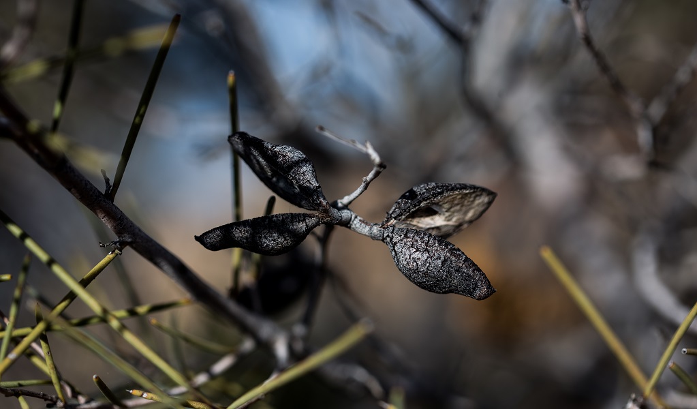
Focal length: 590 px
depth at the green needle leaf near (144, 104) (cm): 12.5
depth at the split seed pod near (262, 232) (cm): 11.7
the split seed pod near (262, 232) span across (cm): 0.8
